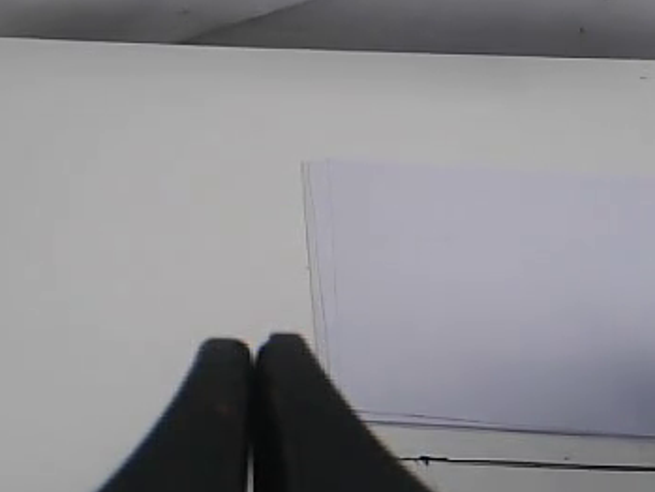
[INFO] the spot at pixel <368, 46>/the spot at pixel <505, 337> farther from lens: the spot at pixel <368, 46>
[INFO] further back: the spot at pixel <400, 10> or the spot at pixel <274, 252>: the spot at pixel <400, 10>
[INFO] the spot at pixel <567, 250> depth (from camera): 50.3 cm
[INFO] the spot at pixel <614, 123> distance from viewpoint: 63.4 cm
